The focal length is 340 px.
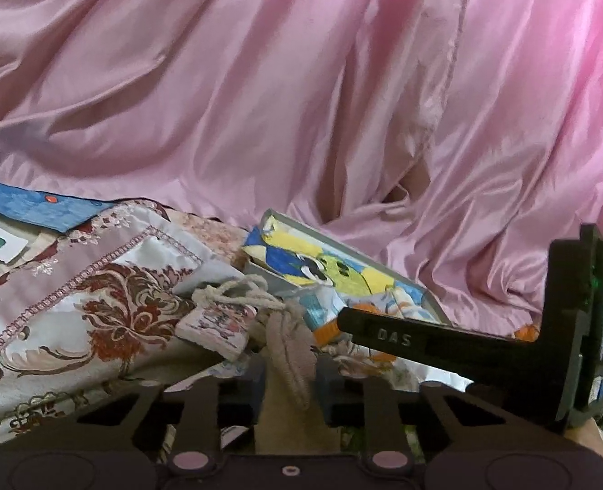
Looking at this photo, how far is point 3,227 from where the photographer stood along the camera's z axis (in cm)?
24.8

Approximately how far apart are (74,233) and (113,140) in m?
0.208

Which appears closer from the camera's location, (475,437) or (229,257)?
(475,437)

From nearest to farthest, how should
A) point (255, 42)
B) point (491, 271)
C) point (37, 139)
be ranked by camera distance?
point (37, 139) < point (255, 42) < point (491, 271)

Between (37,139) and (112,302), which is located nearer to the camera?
(112,302)

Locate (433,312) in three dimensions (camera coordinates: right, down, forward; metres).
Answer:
(0.247, 0.122, 0.590)

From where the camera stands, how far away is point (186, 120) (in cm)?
55.7

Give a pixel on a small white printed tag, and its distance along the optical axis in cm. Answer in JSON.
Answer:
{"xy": [214, 331], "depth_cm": 24.6}

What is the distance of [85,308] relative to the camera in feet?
0.742

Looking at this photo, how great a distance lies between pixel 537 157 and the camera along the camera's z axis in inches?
25.58

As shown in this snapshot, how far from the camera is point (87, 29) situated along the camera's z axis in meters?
0.370

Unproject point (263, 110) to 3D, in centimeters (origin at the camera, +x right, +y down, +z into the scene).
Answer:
(-6.9, -25.2, 59.6)

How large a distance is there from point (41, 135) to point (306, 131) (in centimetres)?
48.4

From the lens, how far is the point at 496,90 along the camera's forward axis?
0.665 metres

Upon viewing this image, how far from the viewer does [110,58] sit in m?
0.399

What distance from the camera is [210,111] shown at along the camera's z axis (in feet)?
1.901

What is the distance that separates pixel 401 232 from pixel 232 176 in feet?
1.200

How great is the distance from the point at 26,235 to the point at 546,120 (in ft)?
3.226
